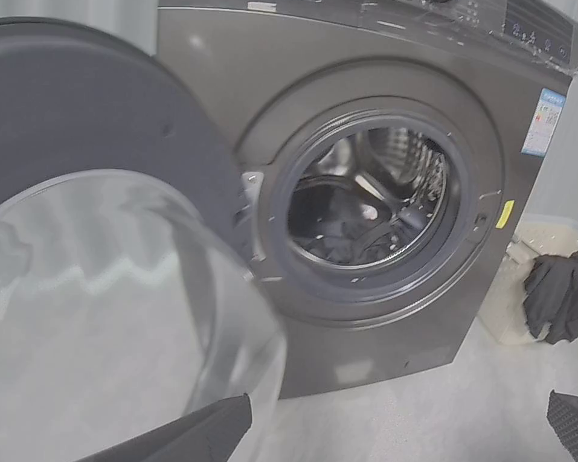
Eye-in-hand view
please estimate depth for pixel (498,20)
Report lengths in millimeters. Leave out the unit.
295

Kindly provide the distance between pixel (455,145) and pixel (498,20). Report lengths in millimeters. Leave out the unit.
187

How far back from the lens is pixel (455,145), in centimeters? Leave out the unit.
40.2

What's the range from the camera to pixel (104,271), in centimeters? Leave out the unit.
21.9

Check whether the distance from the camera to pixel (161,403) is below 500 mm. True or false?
True

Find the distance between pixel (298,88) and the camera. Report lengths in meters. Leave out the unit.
0.352

